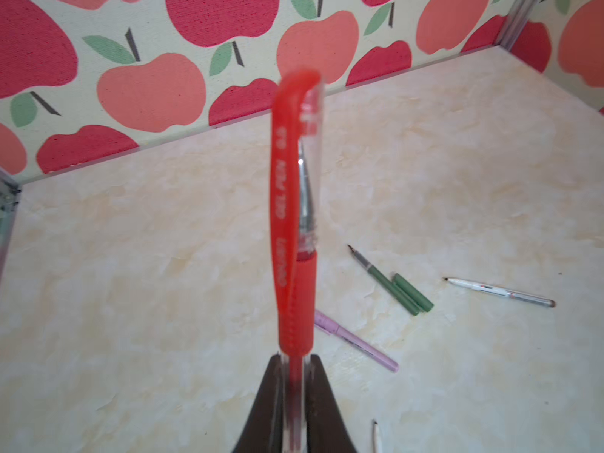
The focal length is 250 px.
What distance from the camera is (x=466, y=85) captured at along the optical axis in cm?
57.9

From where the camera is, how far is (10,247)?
39.5 cm

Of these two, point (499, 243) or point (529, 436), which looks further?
point (499, 243)

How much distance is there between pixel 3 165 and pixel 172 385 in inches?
20.45

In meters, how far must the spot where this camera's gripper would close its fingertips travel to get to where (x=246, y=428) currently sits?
0.033

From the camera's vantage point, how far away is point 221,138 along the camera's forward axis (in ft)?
1.671

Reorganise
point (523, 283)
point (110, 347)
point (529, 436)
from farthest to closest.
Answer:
point (523, 283), point (110, 347), point (529, 436)

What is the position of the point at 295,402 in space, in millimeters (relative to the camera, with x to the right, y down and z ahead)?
(-2, 51, 80)

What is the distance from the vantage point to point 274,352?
32.3cm

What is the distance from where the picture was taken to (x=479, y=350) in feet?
1.057

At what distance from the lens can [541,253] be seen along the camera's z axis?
38.3 centimetres

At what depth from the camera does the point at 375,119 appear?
1.740 ft

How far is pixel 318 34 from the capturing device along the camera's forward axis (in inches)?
19.93

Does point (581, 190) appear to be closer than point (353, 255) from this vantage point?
No

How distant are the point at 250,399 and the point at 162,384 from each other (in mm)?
110

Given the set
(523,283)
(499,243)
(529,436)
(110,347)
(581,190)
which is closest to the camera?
(529,436)

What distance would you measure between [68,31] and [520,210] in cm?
74.6

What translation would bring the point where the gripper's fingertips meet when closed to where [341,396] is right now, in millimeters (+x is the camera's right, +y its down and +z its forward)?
(50, 135, 205)

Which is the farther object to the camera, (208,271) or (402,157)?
(402,157)

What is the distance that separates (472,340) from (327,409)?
34.3 centimetres

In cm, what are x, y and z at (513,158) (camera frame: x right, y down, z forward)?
(38.4, -11.7, 47.2)

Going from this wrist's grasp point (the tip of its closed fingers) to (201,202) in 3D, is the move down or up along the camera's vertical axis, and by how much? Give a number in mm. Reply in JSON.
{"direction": "up", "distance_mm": 89}

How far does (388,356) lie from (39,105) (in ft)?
2.152

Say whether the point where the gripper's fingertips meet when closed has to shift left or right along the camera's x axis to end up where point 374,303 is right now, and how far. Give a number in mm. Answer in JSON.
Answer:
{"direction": "right", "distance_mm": 102}

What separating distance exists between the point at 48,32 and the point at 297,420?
56.4cm

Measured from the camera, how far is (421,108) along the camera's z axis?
0.544 m

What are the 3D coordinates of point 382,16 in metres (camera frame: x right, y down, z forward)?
(0.169, -0.414, 0.531)
